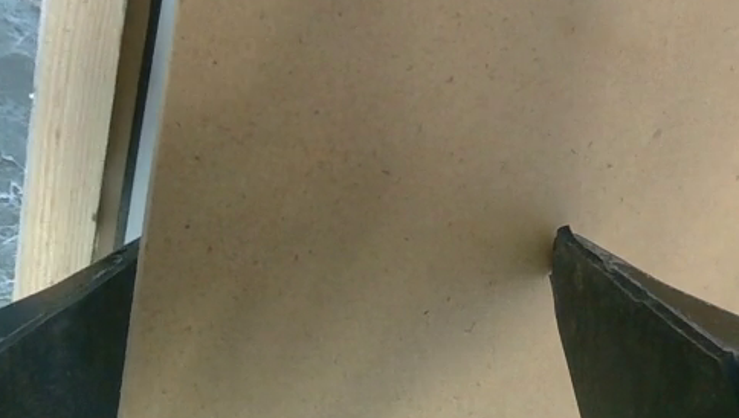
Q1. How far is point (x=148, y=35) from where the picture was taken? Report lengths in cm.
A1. ~14.1 centimetres

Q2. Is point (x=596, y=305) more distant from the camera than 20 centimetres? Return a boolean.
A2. false

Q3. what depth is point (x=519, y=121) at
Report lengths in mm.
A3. ~142 millimetres

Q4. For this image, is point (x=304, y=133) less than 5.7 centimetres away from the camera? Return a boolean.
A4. false

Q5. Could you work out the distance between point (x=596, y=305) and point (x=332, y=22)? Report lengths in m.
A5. ~0.070 metres

